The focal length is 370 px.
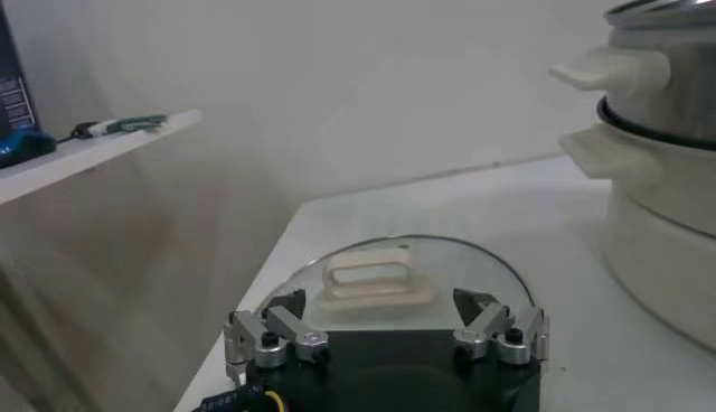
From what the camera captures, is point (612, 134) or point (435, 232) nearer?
point (612, 134)

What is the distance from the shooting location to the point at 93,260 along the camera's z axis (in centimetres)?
86.2

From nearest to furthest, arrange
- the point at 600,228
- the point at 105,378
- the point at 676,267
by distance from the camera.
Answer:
the point at 676,267 < the point at 600,228 < the point at 105,378

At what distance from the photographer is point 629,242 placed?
281mm

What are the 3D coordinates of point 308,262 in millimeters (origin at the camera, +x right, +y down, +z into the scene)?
(-66, 67, 491)

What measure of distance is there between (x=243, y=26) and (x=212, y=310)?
626 mm

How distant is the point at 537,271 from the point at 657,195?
14.1 cm

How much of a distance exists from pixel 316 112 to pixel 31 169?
16.29 inches

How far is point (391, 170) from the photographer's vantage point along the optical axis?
67.0cm

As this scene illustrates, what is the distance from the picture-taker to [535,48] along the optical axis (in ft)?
1.806

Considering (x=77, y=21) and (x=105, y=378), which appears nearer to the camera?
(x=77, y=21)

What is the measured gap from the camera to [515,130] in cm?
60.7

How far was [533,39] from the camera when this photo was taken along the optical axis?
1.790 ft

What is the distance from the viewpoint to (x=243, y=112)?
662 millimetres

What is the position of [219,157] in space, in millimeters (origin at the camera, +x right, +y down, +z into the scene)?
(-265, -105, 705)

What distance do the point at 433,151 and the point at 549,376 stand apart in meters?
0.444

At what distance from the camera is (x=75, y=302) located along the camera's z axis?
0.932 m
